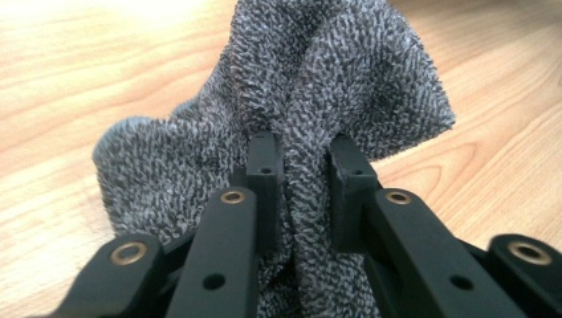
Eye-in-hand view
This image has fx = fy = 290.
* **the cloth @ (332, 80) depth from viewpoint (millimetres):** 92
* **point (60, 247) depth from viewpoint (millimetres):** 110
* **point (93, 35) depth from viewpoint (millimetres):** 158
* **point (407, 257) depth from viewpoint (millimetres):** 57
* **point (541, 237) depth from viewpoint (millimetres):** 166
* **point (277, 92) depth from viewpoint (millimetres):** 103
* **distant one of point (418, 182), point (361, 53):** point (418, 182)
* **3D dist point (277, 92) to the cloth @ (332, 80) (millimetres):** 21
